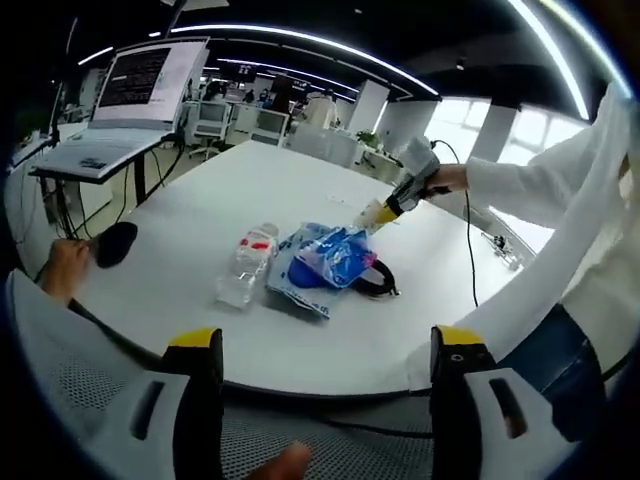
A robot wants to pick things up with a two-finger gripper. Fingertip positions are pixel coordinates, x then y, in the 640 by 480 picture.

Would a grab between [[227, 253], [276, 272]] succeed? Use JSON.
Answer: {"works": true}

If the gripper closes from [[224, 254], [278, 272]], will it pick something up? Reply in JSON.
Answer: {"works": true}

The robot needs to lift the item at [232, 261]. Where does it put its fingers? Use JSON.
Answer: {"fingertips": [[228, 256], [271, 275]]}

